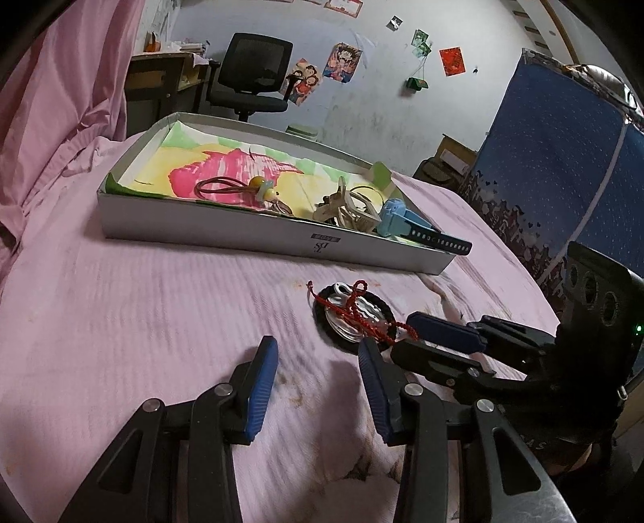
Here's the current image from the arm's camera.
the tray near [257, 235] to the bed near [141, 305] dist ... 3.5 inches
sensor-to-spot at pixel [138, 205] distance ... 4.5 inches
depth of the bed near [141, 305] ... 4.1 inches
depth of the bedsheet near [160, 305] ... 4.3 inches
the tray near [257, 235] depth from viewpoint ... 6.4 inches
the spot at pixel [357, 394] camera depth ... 4.5 inches
the spot at pixel [143, 361] depth from viewpoint ... 3.4 inches
